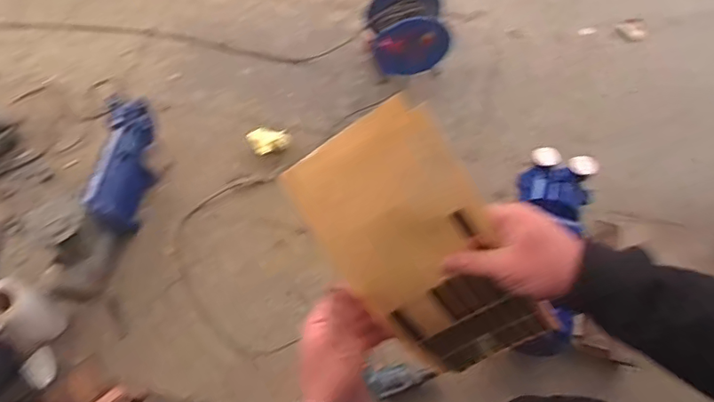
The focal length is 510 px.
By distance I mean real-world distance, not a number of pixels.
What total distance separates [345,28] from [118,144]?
3.193 feet

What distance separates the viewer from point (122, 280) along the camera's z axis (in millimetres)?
1647

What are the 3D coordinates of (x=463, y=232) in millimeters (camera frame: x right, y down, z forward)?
(104, 31, 506)

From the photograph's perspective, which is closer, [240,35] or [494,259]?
[494,259]

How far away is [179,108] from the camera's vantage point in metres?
2.032

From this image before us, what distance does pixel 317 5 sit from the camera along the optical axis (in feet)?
6.786

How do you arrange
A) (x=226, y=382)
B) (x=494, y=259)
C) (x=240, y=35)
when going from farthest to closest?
(x=240, y=35), (x=226, y=382), (x=494, y=259)

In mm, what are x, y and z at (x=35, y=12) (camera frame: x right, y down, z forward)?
(-1387, -813, 2216)

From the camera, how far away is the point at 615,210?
199.2 centimetres

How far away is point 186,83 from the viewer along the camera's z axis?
6.754ft

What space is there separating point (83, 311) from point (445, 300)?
4.728 feet

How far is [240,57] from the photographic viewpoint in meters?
2.049

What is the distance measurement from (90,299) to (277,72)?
1113 millimetres

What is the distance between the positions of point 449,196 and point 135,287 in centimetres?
142.4

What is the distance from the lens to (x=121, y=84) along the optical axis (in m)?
2.071

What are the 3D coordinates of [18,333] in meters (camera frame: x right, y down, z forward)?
(-0.949, 0.369, 1.440)

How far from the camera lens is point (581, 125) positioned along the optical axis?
2.003m

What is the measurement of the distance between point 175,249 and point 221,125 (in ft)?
1.723

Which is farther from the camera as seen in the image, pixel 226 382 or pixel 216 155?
pixel 216 155

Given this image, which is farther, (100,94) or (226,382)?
(100,94)

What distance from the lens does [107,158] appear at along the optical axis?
1.666m

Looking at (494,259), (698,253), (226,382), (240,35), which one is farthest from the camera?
(240,35)

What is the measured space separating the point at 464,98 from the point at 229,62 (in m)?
0.933
